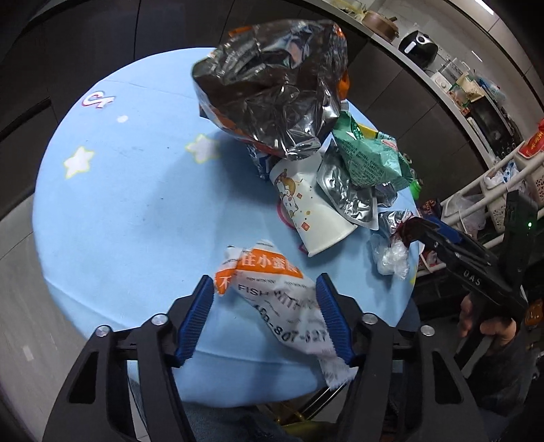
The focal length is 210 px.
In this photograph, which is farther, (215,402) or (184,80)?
(184,80)

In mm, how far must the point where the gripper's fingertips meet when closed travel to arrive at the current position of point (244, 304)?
31

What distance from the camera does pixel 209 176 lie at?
0.595 feet

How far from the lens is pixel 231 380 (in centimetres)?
11.8

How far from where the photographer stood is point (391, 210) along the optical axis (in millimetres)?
263

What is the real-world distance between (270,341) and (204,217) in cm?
11.0

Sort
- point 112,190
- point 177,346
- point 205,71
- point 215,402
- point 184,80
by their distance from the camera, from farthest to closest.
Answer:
point 184,80 > point 112,190 > point 215,402 > point 205,71 > point 177,346

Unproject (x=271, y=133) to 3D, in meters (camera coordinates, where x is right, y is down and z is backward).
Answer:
(0.003, -0.061, -0.124)

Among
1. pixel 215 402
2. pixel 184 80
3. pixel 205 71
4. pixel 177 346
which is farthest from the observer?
pixel 184 80

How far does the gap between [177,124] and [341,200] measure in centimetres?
18.4

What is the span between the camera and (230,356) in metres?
0.126

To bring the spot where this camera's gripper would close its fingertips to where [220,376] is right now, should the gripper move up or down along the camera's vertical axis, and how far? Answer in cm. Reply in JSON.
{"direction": "down", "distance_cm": 6.9}

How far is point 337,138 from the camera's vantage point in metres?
0.163

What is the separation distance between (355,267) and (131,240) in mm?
207

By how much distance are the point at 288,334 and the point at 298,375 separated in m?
0.047

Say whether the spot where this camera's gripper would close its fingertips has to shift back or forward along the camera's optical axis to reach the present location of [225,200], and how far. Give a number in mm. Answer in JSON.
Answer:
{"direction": "forward", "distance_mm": 47}

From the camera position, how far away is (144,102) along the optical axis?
18.9 cm

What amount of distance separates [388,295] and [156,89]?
0.386 metres

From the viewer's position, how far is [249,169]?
0.201 metres

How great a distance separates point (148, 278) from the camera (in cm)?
12.8

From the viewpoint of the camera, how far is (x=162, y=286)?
0.426ft

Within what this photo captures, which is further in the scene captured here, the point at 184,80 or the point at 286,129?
the point at 184,80

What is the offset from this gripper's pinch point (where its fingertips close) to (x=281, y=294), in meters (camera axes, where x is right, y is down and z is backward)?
(0.009, 0.006, 0.007)

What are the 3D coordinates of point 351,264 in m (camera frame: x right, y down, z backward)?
(0.086, 0.036, -0.198)

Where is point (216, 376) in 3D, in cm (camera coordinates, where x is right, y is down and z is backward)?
(-3.5, 10.4, -11.6)

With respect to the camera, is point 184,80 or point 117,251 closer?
point 117,251

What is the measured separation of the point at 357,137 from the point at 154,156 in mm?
190
